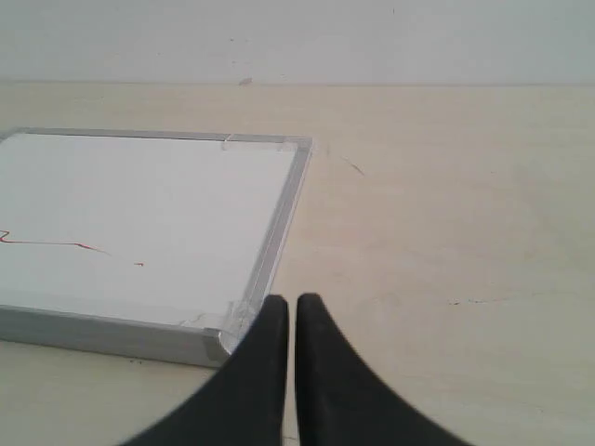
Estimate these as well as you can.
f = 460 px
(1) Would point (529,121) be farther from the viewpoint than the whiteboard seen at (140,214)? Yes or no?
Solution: Yes.
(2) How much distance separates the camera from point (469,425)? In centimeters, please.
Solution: 26.3 centimeters.
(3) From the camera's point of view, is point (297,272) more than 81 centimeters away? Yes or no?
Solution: No.
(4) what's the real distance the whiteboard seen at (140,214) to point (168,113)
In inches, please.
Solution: 9.3 inches.
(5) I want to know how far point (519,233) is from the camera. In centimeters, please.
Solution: 38.8 centimeters.
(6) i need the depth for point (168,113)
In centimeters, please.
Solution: 63.4 centimeters.
